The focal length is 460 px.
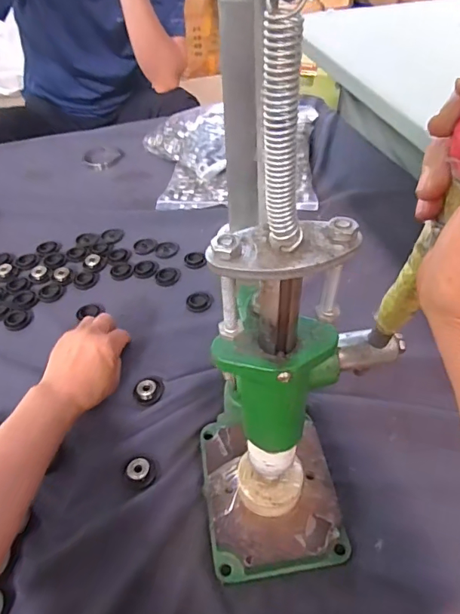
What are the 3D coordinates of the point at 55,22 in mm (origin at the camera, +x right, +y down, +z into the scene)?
(-396, -646, 1044)

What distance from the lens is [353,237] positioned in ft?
0.73

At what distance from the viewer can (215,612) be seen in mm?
369

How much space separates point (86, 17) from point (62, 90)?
0.22 m

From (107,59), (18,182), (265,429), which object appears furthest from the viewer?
(107,59)

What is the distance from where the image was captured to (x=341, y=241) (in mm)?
223

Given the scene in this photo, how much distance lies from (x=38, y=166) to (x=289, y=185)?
33.33 inches

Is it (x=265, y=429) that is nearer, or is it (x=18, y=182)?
(x=265, y=429)

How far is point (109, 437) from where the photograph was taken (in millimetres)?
486

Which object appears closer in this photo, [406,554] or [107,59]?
[406,554]

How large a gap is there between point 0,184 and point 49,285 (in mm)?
347

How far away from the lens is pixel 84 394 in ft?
1.53

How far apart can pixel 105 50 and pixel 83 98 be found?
13.3cm

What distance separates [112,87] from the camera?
121.9 cm

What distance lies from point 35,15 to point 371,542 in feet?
3.96

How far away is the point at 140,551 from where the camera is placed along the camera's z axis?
404mm

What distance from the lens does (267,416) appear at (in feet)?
1.02

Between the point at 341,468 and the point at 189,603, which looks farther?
the point at 341,468

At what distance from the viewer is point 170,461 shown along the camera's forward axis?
46.5 centimetres

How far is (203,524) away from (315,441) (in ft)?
0.42

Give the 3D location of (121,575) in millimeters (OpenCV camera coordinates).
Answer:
(-92, 228, 390)

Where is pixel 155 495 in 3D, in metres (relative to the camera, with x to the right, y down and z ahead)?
(-0.071, 0.182, 0.442)

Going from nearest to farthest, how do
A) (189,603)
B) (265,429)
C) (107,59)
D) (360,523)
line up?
(265,429), (189,603), (360,523), (107,59)
